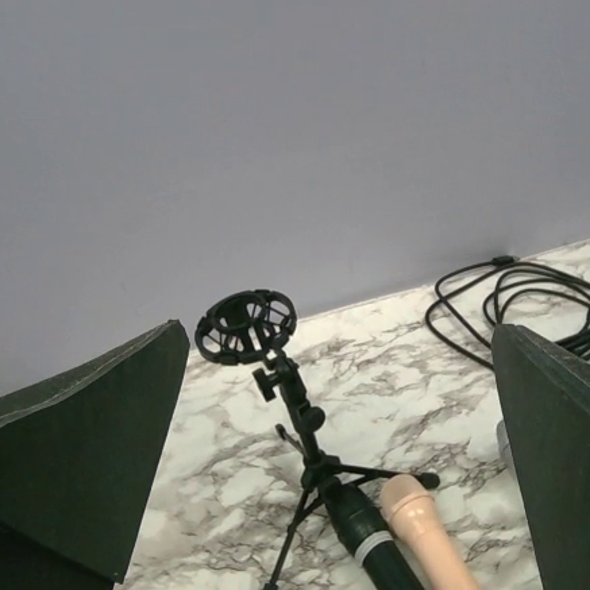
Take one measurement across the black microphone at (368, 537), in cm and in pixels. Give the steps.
True size ≈ 4.0 cm
Opposite edges: (348, 550), (388, 527)
Size in the image = √((388 - 348)² + (550 - 527)²) = 46 px
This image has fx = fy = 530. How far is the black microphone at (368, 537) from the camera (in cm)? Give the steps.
Depth = focal length × true size / size in the image = 530 × 4.0 / 46 = 46.1 cm
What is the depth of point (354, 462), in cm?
57.3
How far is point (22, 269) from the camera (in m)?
0.646
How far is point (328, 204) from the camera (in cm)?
71.4
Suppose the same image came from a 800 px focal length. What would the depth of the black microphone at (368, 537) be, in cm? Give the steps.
Depth = focal length × true size / size in the image = 800 × 4.0 / 46 = 69.6 cm
